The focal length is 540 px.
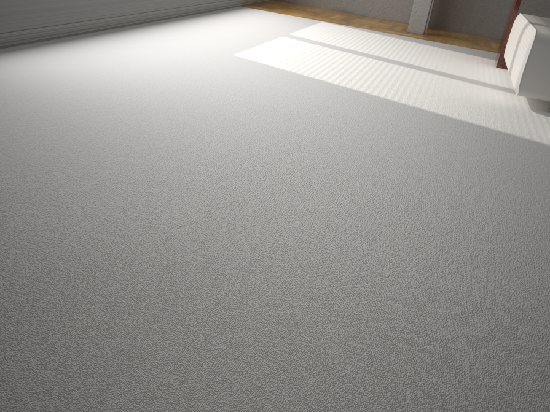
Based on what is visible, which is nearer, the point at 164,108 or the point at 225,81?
the point at 164,108

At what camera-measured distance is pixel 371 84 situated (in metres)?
3.79

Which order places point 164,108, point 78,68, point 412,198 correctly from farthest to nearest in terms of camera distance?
1. point 78,68
2. point 164,108
3. point 412,198

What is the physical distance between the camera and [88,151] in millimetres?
2097

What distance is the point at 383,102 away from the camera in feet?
11.1

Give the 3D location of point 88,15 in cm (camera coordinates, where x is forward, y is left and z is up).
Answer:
(399, 141, 144)

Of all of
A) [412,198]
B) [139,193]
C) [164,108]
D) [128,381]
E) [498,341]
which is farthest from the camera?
[164,108]

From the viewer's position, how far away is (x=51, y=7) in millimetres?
3610

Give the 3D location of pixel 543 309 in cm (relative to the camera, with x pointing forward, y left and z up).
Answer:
(157, -76, -29)

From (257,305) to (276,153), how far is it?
107cm

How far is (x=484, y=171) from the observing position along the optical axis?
8.28 feet

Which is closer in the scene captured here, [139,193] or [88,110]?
[139,193]

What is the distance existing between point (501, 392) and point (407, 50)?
4595mm

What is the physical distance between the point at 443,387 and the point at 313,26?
5333 millimetres

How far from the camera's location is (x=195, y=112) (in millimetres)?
2707

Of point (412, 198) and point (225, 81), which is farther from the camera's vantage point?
point (225, 81)

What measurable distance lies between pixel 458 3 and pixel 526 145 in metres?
4.93

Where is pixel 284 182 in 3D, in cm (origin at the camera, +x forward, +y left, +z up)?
(210, -4, 9)

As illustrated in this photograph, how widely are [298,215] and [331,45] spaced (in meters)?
3.55

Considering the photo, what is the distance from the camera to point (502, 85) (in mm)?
4408

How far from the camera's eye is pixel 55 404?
104cm

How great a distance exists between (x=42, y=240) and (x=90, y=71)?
188 cm

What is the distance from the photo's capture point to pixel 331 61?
14.2 ft
